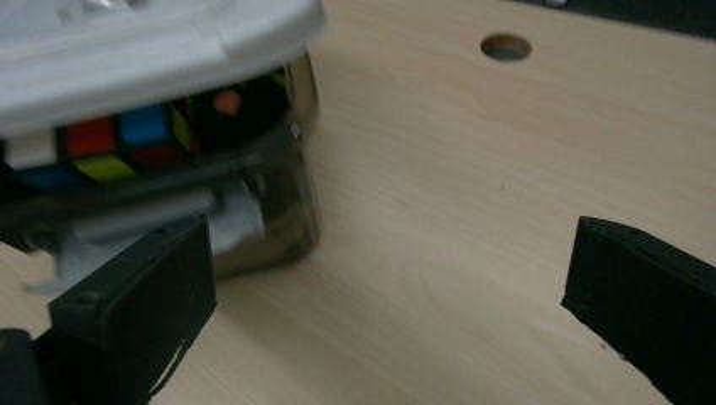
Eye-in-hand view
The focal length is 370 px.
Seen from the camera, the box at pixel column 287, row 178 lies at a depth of 7 in.
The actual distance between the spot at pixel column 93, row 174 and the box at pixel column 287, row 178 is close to 3 in.
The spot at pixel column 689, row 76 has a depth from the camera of 13 in.
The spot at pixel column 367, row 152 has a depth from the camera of 12 in.
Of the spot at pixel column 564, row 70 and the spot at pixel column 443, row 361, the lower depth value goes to the spot at pixel column 443, row 361.
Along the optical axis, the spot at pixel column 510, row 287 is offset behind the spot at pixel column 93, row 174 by 3 in.
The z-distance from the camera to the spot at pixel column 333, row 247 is 10 in.
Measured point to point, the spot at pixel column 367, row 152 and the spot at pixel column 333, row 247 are 4 in apart.
